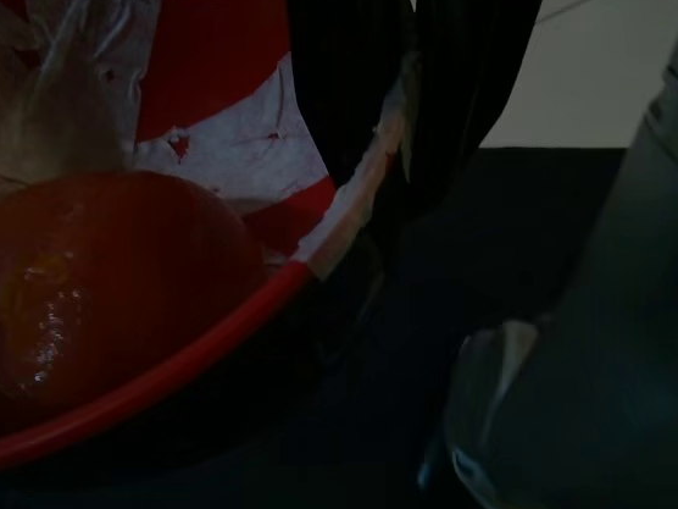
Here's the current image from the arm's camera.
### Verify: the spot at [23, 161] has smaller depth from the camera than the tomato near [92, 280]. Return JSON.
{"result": false}

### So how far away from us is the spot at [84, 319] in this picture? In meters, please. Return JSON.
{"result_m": 0.084}

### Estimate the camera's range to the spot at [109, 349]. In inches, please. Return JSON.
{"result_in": 3.3}

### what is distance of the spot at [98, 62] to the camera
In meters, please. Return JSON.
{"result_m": 0.143}

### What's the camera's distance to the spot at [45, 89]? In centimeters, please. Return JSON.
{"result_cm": 14.1}

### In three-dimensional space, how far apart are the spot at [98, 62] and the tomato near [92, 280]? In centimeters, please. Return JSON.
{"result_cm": 8.7}

